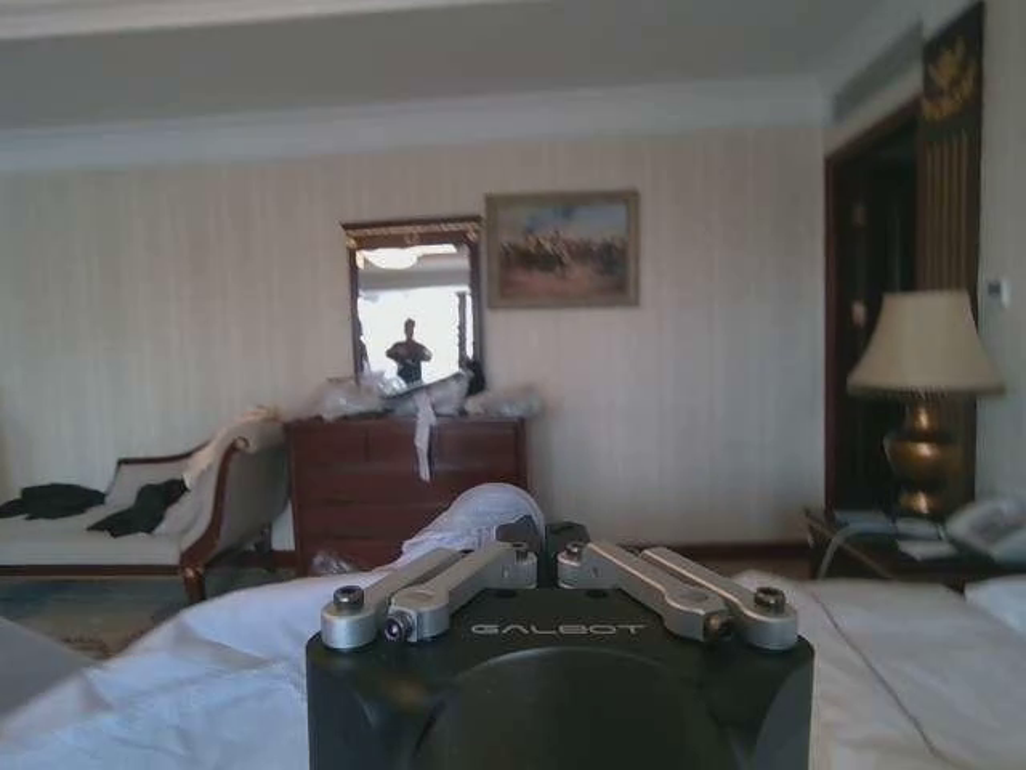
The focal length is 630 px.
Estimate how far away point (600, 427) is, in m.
3.440
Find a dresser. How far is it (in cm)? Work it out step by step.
Pixel: (407, 482)
Edges: (290, 498), (526, 475)
Apparent size = √((526 − 290)² + (498 − 475)²) = 237 px
Real size ≈ 116.6 cm
Distance = focal length × real size / apparent size = 630 × 116.6 / 237 = 309.9 cm
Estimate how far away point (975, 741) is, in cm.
85.8
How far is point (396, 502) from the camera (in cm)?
303.6
